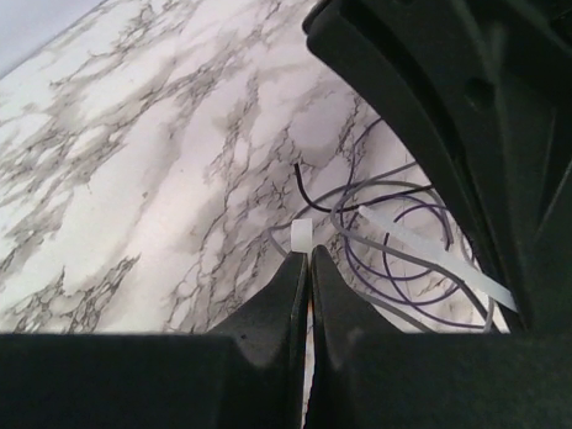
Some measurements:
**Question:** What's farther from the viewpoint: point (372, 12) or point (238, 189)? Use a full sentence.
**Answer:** In this photo, of point (372, 12) and point (238, 189), the more distant one is point (238, 189).

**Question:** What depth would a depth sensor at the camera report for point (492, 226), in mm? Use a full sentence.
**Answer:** From the viewpoint of this photo, point (492, 226) is 134 millimetres away.

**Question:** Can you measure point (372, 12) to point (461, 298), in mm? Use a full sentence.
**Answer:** In the real scene, point (372, 12) and point (461, 298) are separated by 192 millimetres, point to point.

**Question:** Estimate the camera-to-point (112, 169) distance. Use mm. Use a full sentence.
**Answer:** From the lens, point (112, 169) is about 409 millimetres away.

